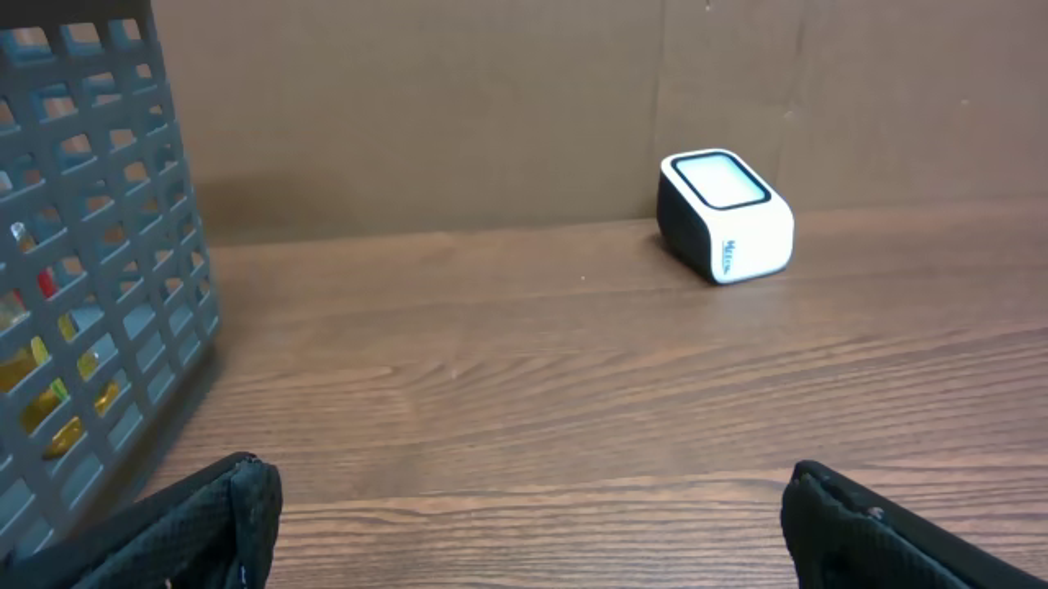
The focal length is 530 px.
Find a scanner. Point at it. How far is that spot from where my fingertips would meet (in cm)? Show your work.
Where the fingertips would meet: pixel (520, 483), depth ≈ 9.5 cm
Scanner: pixel (726, 216), depth ≈ 46.4 cm
Forward = object depth - fingertip depth = 46.4 - 9.5 = 36.9 cm
Right of the fingertips ≈ 17.6 cm
Down from the fingertips ≈ -10.2 cm
Distance = √(forward² + right² + down²) = √(36.9² + 17.6² + (-10.2)²) = 42.1 cm
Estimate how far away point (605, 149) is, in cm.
59.3
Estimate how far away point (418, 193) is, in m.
0.617
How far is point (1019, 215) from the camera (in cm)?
57.8
